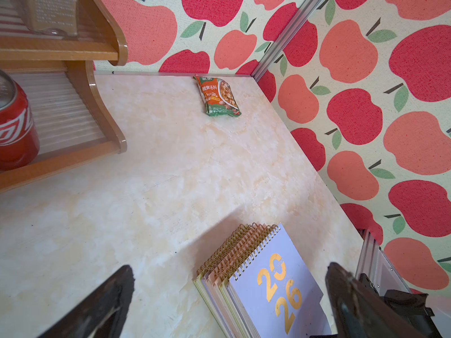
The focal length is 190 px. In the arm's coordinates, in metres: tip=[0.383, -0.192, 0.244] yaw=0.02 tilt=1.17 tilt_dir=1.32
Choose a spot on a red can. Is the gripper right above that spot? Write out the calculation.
Red can: at (5, 110)
Going straight down, the gripper lands at: (136, 296)
Offset right in the image ~ -0.169 m
Offset up in the image ~ 0.125 m
Image right, in the arm's axes = (cos(yaw), sin(yaw)) = (cos(0.02), sin(0.02)) = (1.000, 0.020)
Image up, in the arm's axes = (-sin(yaw), cos(yaw)) = (-0.020, 1.000)
Move = offset right * image right + offset up * image up = -0.169 * (1.000, 0.020) + 0.125 * (-0.020, 1.000) = (-0.172, 0.122) m
New position = tip + move = (0.383, -0.192) + (-0.172, 0.122) = (0.211, -0.070) m
Length of the move = sqrt((-0.172)**2 + 0.122**2) = 0.211 m
Lined up (within 0.02 m)? 0.211 >= 0.02, so no
